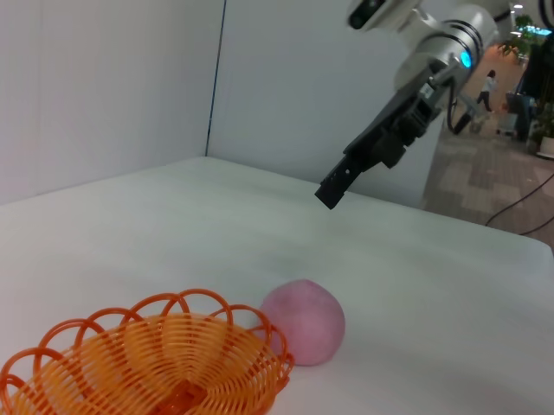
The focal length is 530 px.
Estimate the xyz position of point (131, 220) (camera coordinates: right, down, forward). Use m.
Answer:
(-0.151, 0.011, 0.569)

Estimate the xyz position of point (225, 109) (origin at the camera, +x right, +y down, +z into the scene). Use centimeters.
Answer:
(-7.7, -16.9, 88.6)

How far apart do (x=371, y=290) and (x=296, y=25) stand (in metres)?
0.484

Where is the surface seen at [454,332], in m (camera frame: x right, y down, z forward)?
(0.151, 0.101, 0.438)

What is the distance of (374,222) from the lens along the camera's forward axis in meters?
0.692

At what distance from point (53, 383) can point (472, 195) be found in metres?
2.723

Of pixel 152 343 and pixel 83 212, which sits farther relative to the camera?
pixel 83 212

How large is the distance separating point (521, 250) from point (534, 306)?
0.174 metres

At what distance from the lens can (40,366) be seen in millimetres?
271

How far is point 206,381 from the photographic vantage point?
309 millimetres

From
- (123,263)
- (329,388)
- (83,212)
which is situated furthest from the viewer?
(83,212)

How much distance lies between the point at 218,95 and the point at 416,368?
2.039 feet

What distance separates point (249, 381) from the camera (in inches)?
12.15

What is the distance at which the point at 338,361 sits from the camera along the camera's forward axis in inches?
14.64

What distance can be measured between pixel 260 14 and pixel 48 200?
1.455 ft

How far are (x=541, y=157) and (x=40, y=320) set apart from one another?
13.464 ft

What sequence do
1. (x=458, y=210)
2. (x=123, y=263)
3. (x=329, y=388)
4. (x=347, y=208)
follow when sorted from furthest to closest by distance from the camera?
(x=458, y=210), (x=347, y=208), (x=123, y=263), (x=329, y=388)

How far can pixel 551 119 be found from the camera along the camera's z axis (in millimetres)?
3661

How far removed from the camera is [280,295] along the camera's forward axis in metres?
0.368

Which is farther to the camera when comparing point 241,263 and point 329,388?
point 241,263

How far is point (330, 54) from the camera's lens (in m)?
0.807

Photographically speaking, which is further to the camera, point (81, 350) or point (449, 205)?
point (449, 205)

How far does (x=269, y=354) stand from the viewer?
31.7cm
